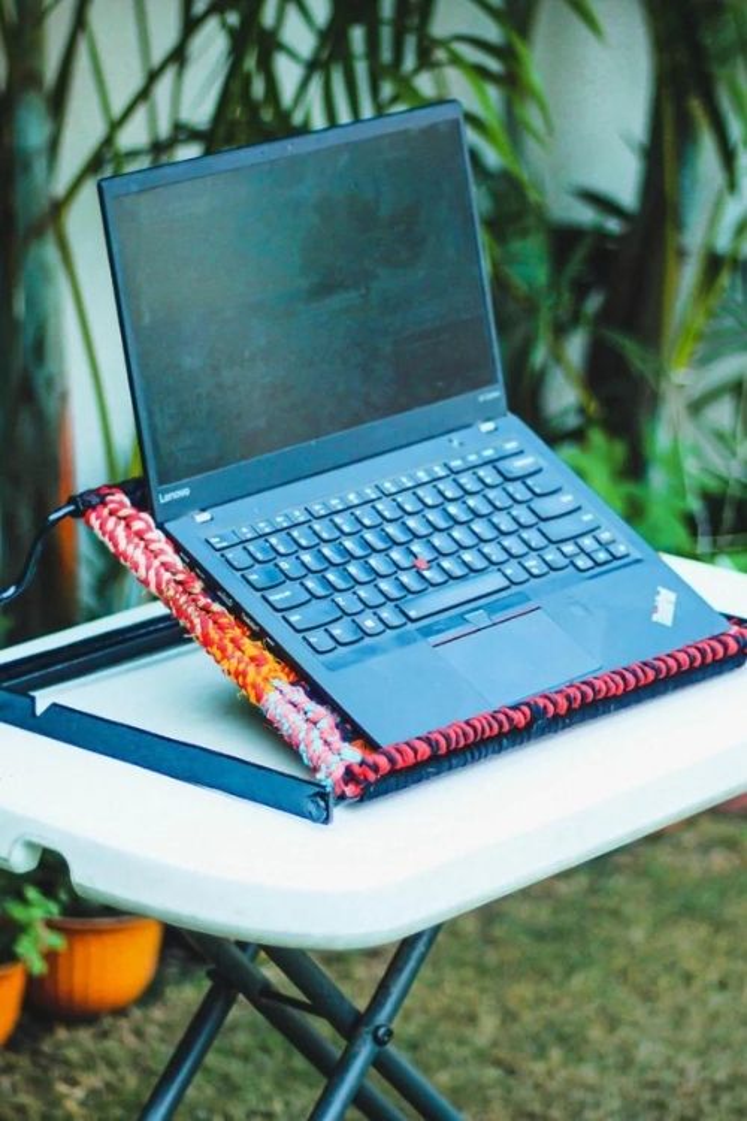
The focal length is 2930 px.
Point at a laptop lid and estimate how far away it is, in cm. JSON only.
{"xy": [302, 305], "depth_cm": 179.4}
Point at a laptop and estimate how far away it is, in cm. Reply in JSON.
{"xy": [365, 429], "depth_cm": 183.1}
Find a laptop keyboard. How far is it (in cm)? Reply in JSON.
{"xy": [419, 544], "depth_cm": 177.3}
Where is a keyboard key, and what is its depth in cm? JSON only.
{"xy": [454, 595], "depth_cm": 175.4}
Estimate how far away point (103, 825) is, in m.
1.598
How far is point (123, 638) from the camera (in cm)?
184.0
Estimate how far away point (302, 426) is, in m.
1.802
